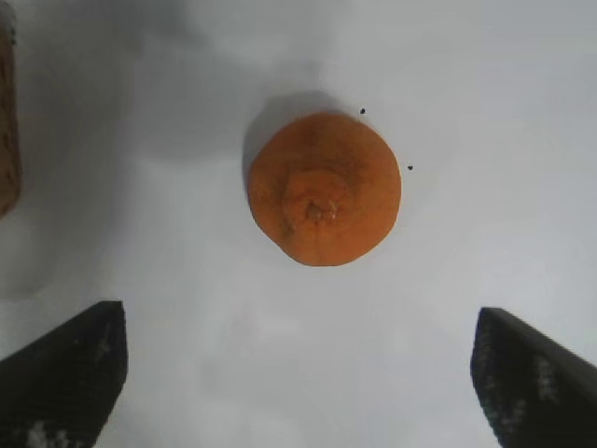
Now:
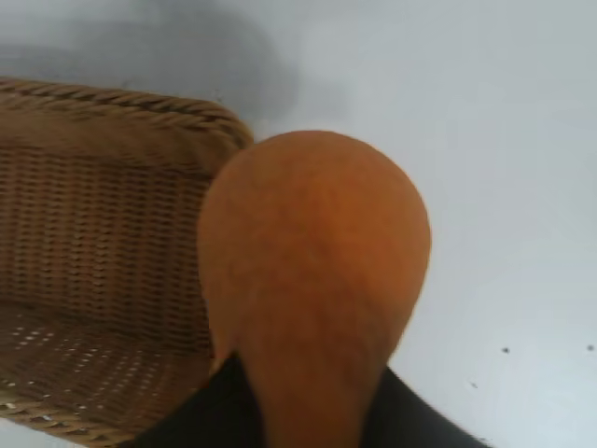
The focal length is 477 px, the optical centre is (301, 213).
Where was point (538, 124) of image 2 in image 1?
out of view
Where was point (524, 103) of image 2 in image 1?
out of view
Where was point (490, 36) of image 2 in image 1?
out of view
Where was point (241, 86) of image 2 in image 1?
out of view
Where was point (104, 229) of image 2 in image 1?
out of view
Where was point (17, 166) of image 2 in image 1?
out of view
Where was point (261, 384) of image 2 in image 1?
on the gripper
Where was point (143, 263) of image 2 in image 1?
out of view
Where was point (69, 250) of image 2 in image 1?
out of view
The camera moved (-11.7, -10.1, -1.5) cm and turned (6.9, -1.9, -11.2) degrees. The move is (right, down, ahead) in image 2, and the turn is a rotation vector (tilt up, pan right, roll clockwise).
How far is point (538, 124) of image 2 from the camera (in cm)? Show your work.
Match in image 1: out of view, so can't triangulate
Depth by eye: about 29.3 cm
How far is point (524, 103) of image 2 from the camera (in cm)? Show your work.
Match in image 1: out of view, so can't triangulate
Depth by eye: about 29.5 cm
